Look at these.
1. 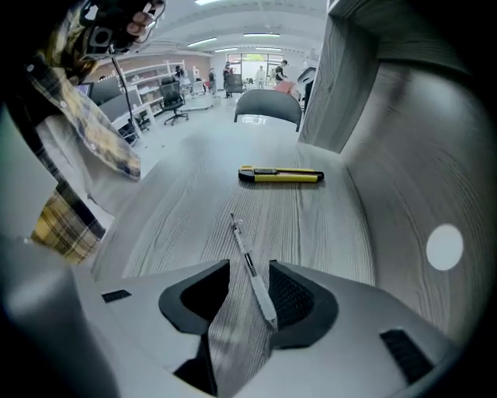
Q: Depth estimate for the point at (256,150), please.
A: Maybe 27.1 cm.
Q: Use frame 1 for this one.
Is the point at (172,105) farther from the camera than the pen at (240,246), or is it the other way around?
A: That would be the point at (172,105).
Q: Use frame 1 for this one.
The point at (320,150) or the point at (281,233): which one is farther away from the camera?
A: The point at (320,150) is farther.
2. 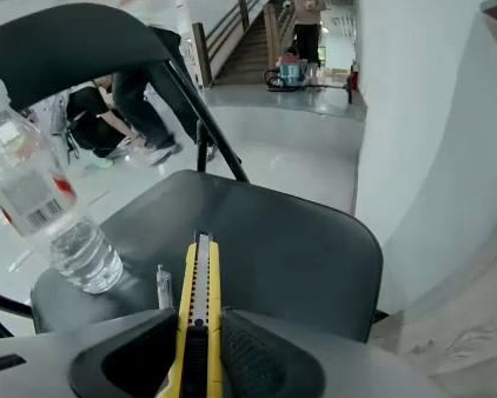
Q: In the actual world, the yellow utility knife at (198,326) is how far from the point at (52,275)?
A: Close to 25.0 cm.
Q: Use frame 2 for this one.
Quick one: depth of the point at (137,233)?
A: I'd estimate 21.2 cm.
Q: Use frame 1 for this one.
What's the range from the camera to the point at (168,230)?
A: It's about 14.8 cm away.
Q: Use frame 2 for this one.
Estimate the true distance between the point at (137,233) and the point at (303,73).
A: It comes to 284.1 cm.
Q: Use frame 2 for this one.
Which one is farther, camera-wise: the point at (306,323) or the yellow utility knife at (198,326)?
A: Probably the point at (306,323).
